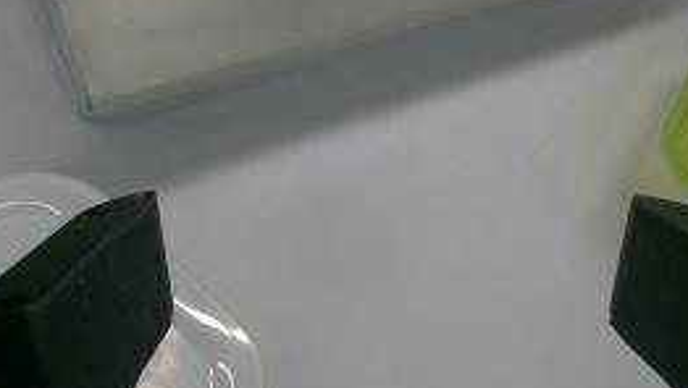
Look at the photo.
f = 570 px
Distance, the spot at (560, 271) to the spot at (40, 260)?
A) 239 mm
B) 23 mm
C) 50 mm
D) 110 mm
A
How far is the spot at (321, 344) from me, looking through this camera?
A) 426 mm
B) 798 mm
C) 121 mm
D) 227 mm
D
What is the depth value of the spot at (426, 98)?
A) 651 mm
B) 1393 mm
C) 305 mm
C
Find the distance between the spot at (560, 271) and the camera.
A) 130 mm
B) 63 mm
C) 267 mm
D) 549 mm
C
